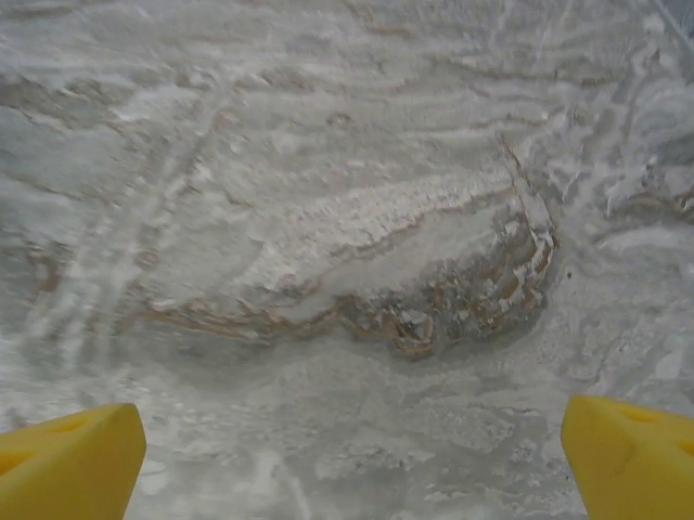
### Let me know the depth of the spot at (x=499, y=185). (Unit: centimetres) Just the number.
23.1

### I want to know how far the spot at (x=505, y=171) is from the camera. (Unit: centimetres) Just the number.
23.6

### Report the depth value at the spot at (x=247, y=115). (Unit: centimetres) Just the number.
26.4

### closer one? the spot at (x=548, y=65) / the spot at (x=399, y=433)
spot at (x=399, y=433)

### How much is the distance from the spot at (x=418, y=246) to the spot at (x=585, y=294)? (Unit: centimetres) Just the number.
8.2

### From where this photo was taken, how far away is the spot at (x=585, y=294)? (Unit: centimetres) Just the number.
20.0

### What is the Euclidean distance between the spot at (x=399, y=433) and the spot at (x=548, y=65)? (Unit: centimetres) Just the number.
24.9

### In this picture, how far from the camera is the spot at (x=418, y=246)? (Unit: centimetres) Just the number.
21.5

